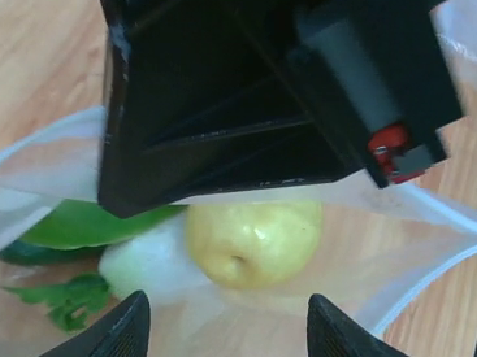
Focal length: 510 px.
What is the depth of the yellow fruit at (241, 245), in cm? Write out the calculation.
Actual size: about 7.0 cm
Opposite edges: (188, 248), (317, 243)
Apparent size = sqrt((317 - 188)^2 + (248 - 243)^2) = 129 px
Distance = focal length * actual size / apparent size = 510 * 7.0 / 129 = 27.7 cm
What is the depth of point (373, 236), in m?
0.396
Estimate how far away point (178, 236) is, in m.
0.276
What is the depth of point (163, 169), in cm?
13.9
